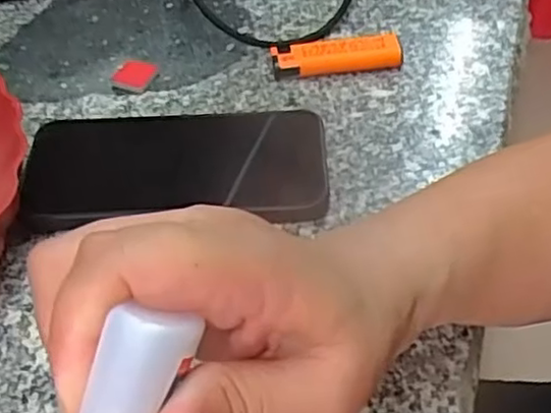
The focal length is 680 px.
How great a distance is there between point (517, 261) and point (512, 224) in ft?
0.048

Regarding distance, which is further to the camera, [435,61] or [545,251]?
[435,61]

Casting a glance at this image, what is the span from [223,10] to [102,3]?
91 mm

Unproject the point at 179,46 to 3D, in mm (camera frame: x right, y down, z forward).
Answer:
(-65, -108, 460)

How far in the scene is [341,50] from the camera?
427mm

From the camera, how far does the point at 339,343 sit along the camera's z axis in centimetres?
17.5

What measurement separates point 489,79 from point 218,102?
16.5cm

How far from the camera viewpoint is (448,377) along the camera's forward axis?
281 mm

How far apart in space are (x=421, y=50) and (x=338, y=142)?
4.01 inches

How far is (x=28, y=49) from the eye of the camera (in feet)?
1.546

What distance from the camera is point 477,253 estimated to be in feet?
0.794

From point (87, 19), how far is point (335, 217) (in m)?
0.259

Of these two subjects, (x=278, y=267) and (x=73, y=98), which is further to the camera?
(x=73, y=98)

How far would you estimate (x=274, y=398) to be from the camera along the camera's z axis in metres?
0.164

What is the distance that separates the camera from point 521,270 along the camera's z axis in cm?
26.3

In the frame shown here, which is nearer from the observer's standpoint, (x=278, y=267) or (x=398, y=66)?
(x=278, y=267)

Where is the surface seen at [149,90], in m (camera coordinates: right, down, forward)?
(-0.080, -0.073, 0.426)

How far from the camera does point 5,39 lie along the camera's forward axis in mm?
478

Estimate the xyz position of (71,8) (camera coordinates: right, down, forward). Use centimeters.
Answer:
(-15.0, -14.6, 50.0)

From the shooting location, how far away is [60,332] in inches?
5.83

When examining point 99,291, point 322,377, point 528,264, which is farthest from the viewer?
point 528,264

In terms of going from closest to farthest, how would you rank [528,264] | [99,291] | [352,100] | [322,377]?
[99,291] < [322,377] < [528,264] < [352,100]

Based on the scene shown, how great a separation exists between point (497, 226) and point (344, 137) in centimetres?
14.9
